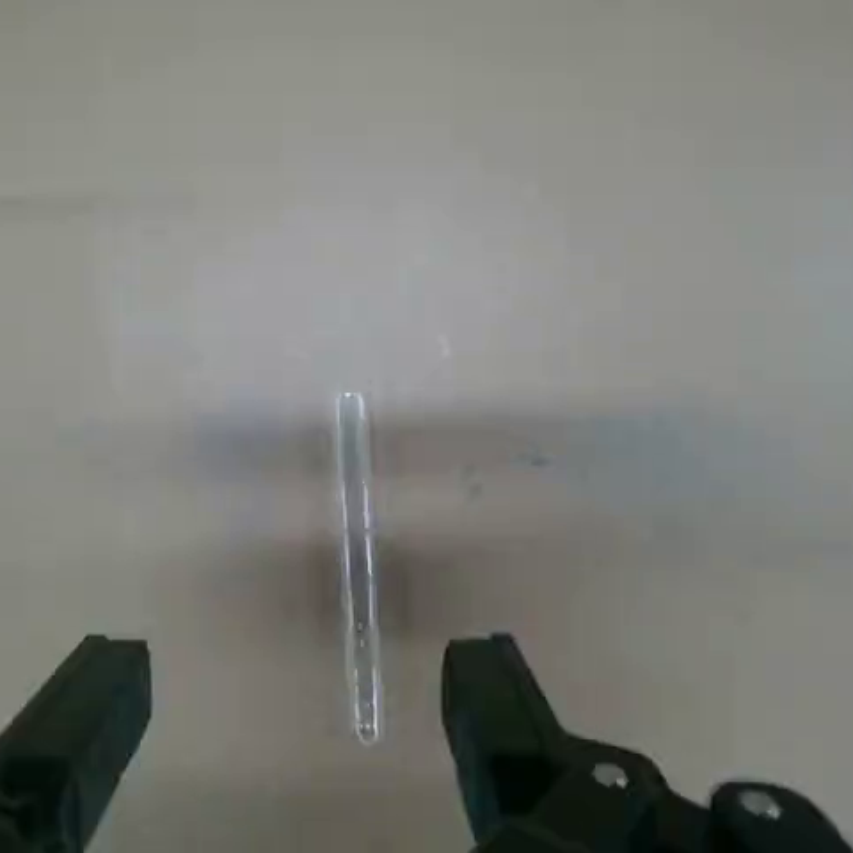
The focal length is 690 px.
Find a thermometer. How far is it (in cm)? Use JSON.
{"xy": [358, 566], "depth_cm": 35.1}
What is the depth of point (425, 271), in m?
0.337
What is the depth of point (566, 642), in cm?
35.1
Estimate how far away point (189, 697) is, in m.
0.359
